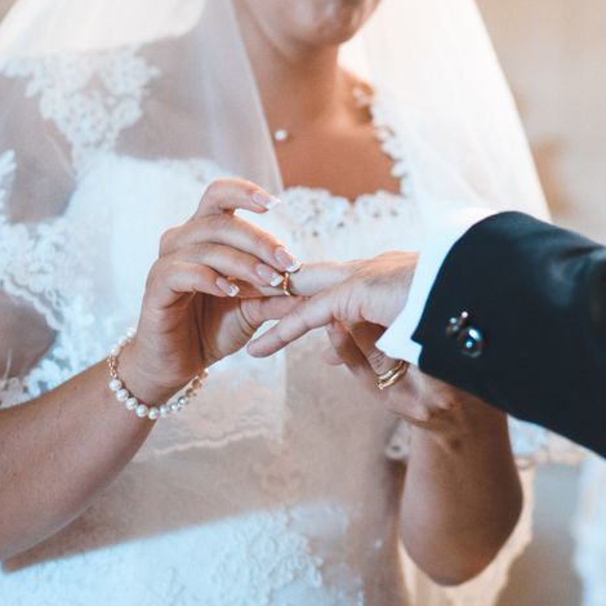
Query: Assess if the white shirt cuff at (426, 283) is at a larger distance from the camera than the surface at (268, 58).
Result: No
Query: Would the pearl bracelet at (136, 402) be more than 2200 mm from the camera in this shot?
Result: No
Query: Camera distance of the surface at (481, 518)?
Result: 1216 mm
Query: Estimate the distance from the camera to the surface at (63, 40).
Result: 1190 mm
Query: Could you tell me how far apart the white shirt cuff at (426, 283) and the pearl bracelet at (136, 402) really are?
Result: 236 mm
